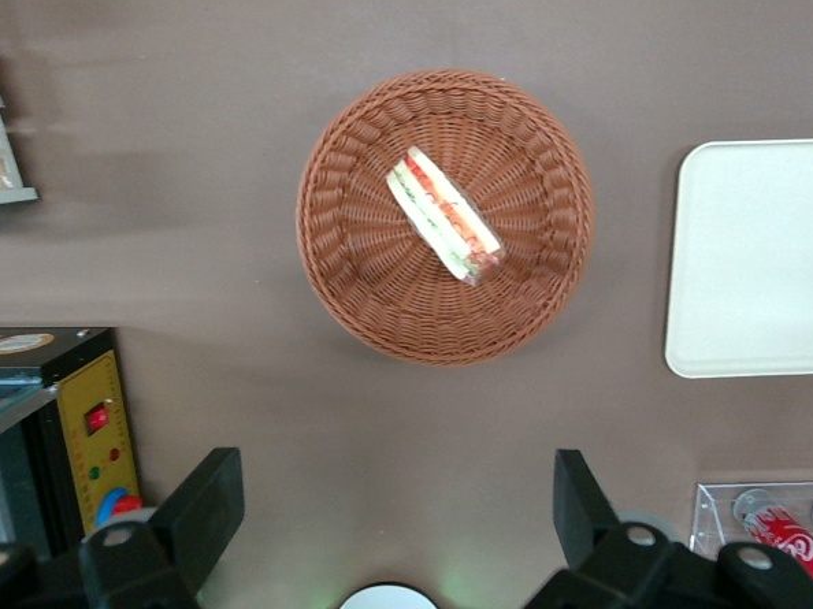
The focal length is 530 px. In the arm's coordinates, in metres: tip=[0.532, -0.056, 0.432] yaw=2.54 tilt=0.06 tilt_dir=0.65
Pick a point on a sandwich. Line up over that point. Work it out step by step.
Sandwich: pixel (444, 214)
Where the gripper would land: (435, 247)
Error right in the image ≈ 0.010 m
Error up in the image ≈ 0.045 m
Image right, in the arm's axes = (cos(yaw), sin(yaw)) = (cos(2.54), sin(2.54)) = (-0.824, 0.566)
Image up, in the arm's axes = (-sin(yaw), cos(yaw)) = (-0.566, -0.824)
Move = error right · image right + error up · image up = 0.010 · (-0.824, 0.566) + 0.045 · (-0.566, -0.824) = (-0.034, -0.031) m
Goal = tip + move = (0.532, -0.056) + (-0.034, -0.031) = (0.498, -0.087) m
Distance to move = √((-0.034)² + (-0.031)²) = 0.046 m
Lined up before moving (within 0.02 m)? 0.046 ≥ 0.02, so no
